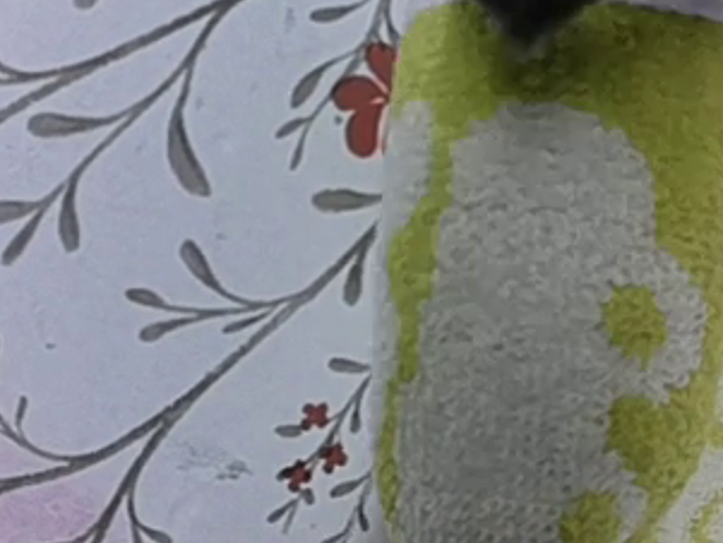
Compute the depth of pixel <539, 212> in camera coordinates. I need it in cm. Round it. 7 cm
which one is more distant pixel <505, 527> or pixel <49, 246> Pixel <49, 246>
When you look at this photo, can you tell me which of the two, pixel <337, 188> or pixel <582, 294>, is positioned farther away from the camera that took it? Pixel <337, 188>
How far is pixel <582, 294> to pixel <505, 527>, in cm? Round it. 2 cm
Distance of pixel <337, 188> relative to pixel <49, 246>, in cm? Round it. 4 cm
